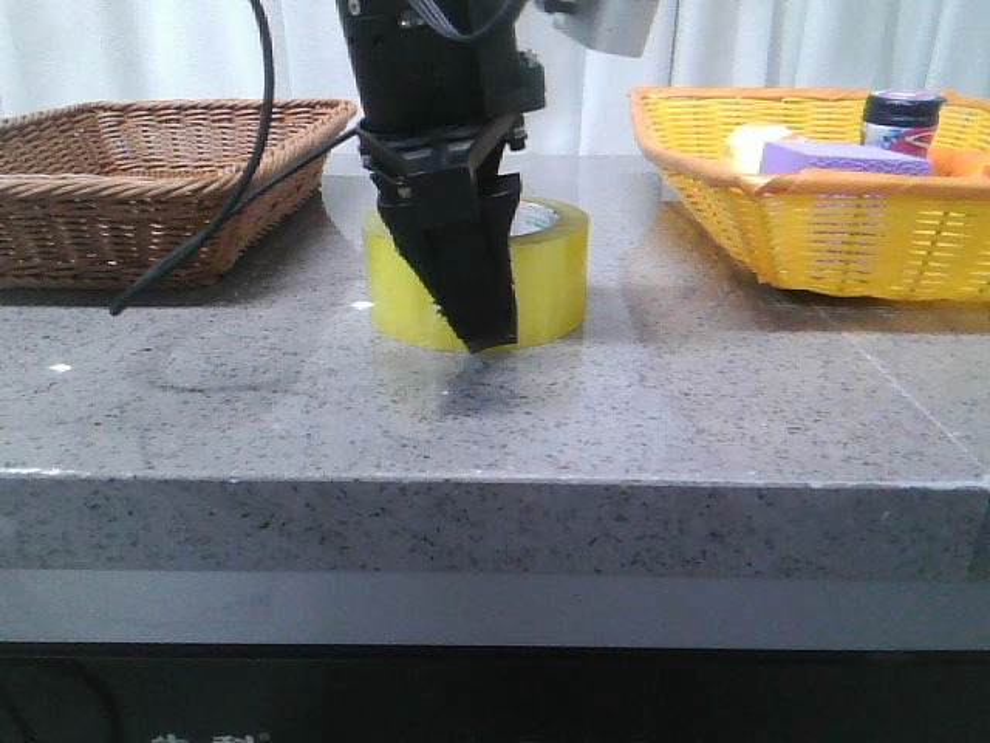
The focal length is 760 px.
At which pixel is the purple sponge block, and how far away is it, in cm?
(882, 158), 53.3 cm
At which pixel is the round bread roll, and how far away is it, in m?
(743, 144), 0.585 m
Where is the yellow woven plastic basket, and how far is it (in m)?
(879, 237), 0.341 m
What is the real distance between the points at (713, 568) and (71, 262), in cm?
35.1
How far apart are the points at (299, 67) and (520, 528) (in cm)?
69.1
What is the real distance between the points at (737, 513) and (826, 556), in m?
0.036
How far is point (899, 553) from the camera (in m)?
0.257
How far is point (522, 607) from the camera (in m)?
0.294
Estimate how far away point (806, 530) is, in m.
0.254
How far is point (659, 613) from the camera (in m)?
0.295
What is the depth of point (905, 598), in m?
0.290
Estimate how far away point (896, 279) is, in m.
0.357
